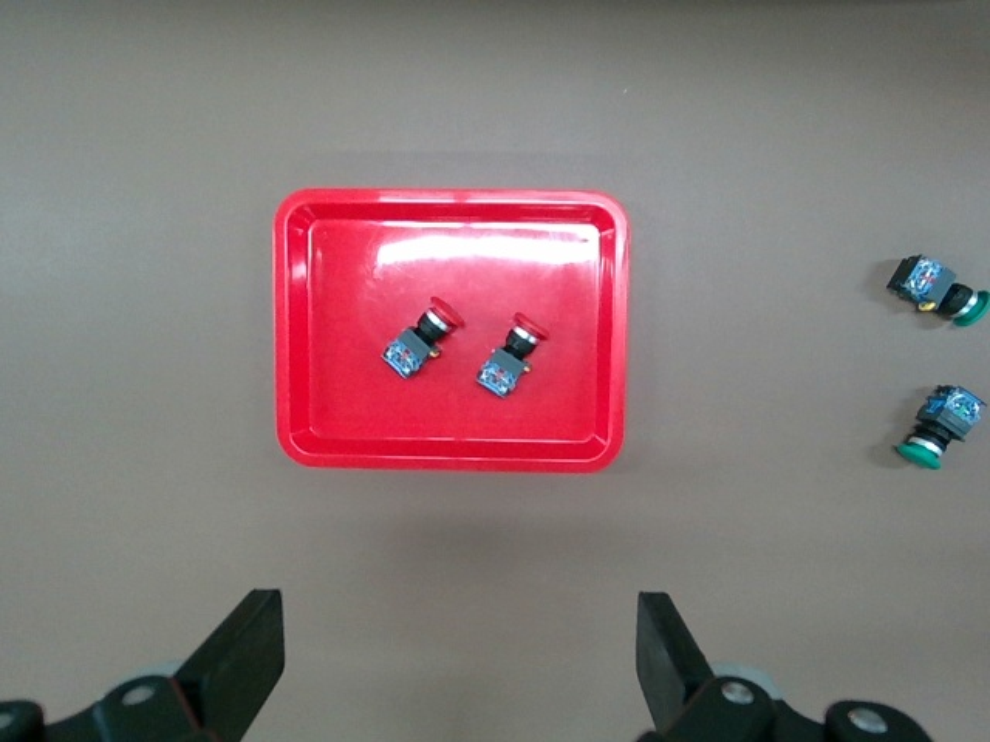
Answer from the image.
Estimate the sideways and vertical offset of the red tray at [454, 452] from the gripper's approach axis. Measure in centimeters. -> To line the gripper up with the red tray at [454, 452] in its own frame, it should move 3.5 centimetres to the left and 4.6 centimetres down.
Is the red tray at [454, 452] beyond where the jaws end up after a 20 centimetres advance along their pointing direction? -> yes
